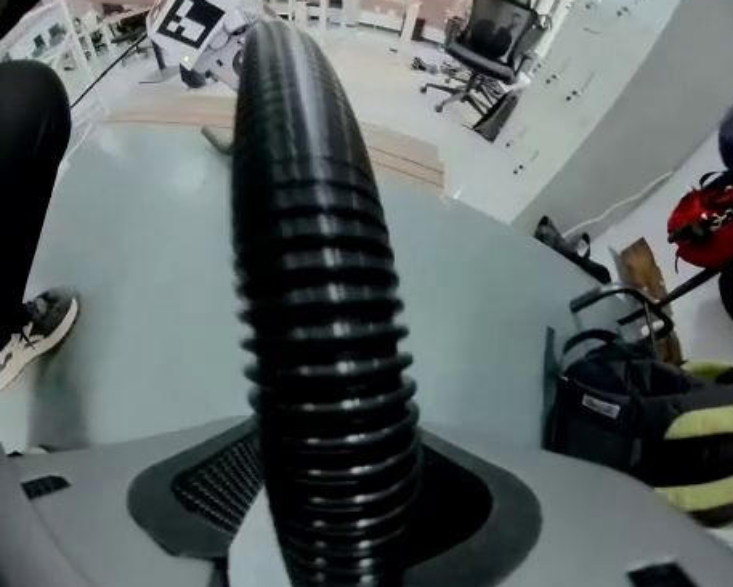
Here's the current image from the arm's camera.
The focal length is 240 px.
1. Please report the distance between the lens and the point at 204,257. Answer in a sentence.
It's 40.8 centimeters away.
2. what depth is the point at 149,212 at
Tell me briefly.
About 41.9 centimeters.
3. Can you tell how far the point at 425,236 is from the camera? Tell me briefly.
Around 55.7 centimeters.
4. What depth does the camera see the point at 494,380 at? Answer in a sentence.
The camera is 44.0 centimeters from the point at 494,380.
